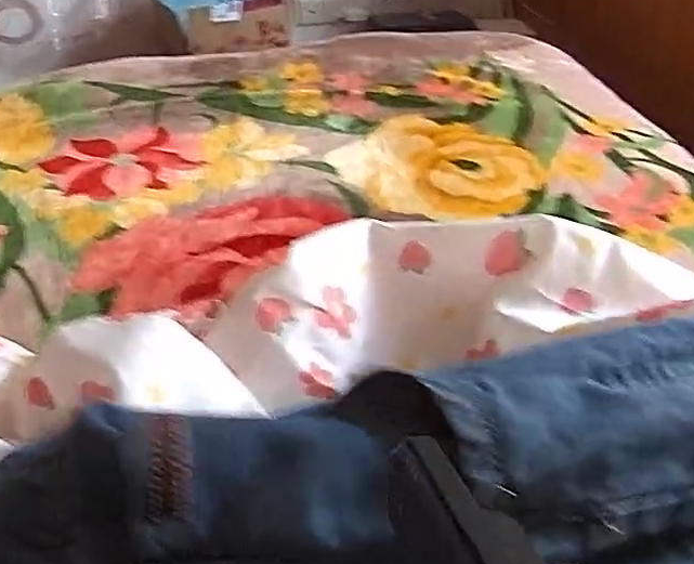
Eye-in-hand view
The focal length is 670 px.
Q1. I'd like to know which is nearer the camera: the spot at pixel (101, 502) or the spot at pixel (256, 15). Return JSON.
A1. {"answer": "spot at pixel (101, 502)"}

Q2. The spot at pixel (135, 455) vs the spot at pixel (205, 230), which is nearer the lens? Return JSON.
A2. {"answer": "spot at pixel (135, 455)"}

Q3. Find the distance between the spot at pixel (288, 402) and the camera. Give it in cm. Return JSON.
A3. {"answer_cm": 56}

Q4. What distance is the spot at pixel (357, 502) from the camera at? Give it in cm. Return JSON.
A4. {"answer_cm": 18}

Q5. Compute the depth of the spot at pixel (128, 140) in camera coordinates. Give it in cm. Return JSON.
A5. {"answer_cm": 94}

